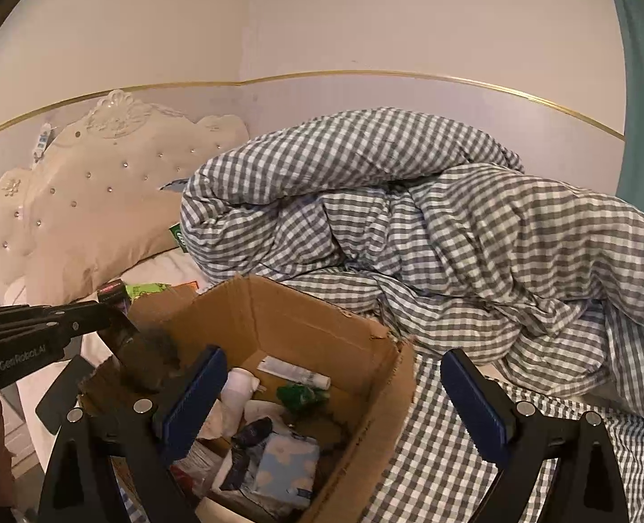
* **range to pixel (487, 216):** 32.8 centimeters
* **pixel (341, 474) camera range:** 15.0 centimeters
* **pixel (484, 439) z-depth:** 6.5 centimeters
* **pixel (162, 146) distance from viewpoint:** 105.9 centimeters
* **front-most of pixel (286, 245), pixel (231, 326):** Pixel (231, 326)
* **pixel (539, 170) distance to camera:** 85.5 centimeters
